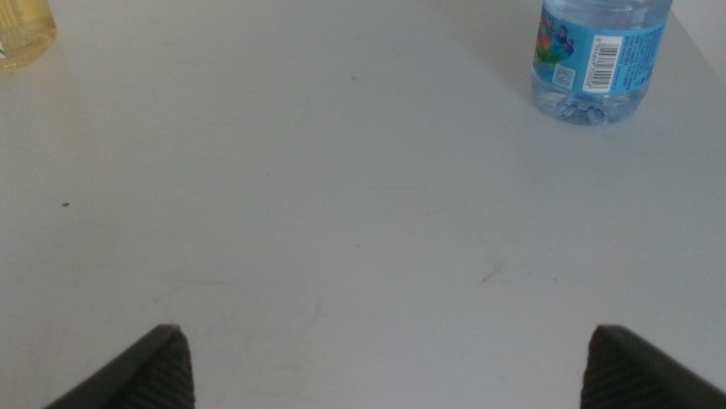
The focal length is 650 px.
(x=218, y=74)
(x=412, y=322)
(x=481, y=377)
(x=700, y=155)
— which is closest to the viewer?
(x=481, y=377)

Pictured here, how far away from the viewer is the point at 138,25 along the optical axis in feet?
1.57

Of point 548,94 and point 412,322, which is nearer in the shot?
point 412,322

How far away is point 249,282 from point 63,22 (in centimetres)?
30.6

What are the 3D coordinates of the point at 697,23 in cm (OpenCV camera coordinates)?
(31.0, -16.7, 61.1)

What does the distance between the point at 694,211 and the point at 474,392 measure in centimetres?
15.7

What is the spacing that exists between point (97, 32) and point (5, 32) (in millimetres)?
66

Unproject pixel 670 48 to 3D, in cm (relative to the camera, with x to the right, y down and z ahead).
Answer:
(20.8, -10.6, 44.7)

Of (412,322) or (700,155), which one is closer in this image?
(412,322)

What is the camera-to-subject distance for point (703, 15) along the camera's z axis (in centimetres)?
60.3

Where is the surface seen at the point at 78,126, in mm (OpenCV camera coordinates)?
(-165, -45, 381)

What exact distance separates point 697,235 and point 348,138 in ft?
0.60

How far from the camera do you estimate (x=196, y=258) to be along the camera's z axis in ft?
0.99

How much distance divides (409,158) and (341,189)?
4.4 centimetres

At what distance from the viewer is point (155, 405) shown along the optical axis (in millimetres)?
99

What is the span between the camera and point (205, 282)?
29.2cm

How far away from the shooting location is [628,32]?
1.084 ft

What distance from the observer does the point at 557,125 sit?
37.9cm

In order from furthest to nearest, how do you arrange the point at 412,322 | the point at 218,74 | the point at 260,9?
1. the point at 260,9
2. the point at 218,74
3. the point at 412,322

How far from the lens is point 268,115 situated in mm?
390

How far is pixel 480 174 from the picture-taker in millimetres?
347

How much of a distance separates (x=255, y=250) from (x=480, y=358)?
114 millimetres

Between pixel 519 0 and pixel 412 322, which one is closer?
pixel 412 322
